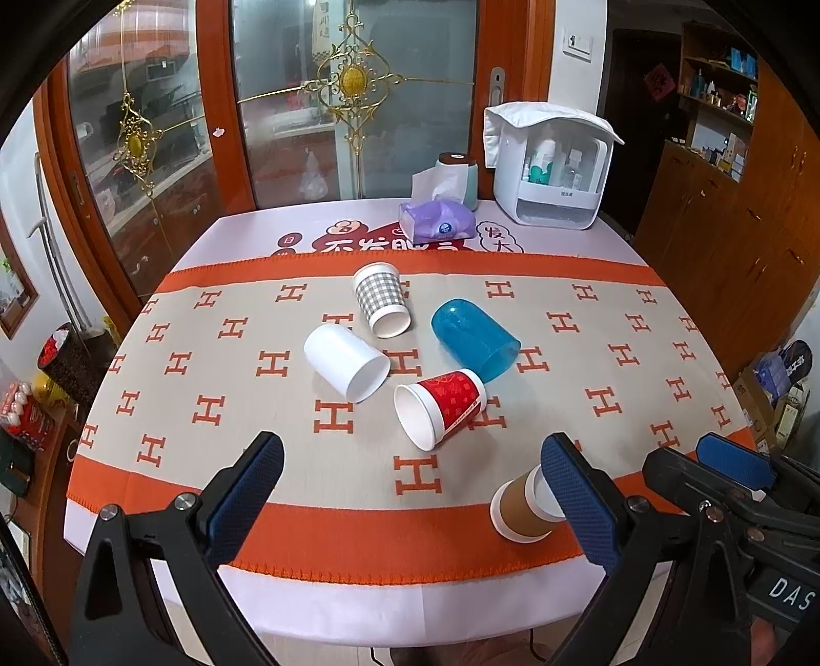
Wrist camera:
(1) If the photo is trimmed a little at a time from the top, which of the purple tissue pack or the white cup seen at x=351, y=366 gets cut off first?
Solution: The purple tissue pack.
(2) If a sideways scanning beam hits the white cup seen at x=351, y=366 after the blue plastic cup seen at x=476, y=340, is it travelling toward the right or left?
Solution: Left.
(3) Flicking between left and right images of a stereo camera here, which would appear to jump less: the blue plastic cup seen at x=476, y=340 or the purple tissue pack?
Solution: The purple tissue pack.
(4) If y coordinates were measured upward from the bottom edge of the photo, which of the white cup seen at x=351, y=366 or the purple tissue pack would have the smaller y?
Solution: The white cup.
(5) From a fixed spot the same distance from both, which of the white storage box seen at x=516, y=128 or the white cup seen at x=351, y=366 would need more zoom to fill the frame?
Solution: The white cup.
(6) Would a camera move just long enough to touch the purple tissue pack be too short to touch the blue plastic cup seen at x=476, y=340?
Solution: No.
